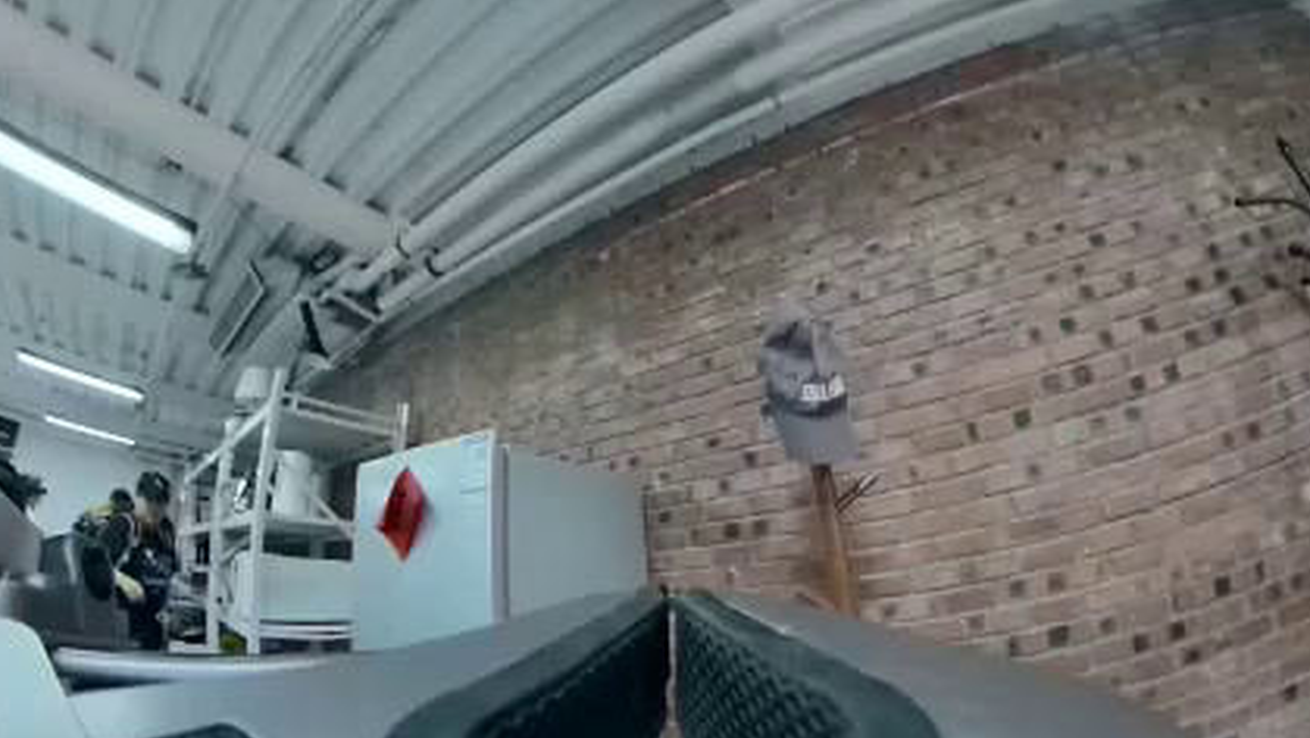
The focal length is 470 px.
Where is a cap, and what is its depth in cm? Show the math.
Pixel: (801, 361)
Edge pixels: (788, 303), (821, 465)
Apparent span = √((821 - 788)² + (465 - 303)²) = 165 px
Actual span ≈ 26.6 cm
Distance from the camera = focal length · actual span / apparent span = 470 · 26.6 / 165 = 75.8 cm
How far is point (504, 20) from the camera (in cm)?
138.5
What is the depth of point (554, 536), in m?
0.916
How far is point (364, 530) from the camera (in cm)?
95.4
